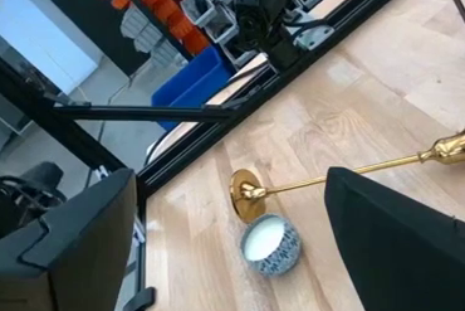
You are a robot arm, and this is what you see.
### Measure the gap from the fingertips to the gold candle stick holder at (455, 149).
roughly 32.6 centimetres

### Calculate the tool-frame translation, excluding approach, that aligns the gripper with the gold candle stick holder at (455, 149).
right 21.9 centimetres, down 9.5 centimetres

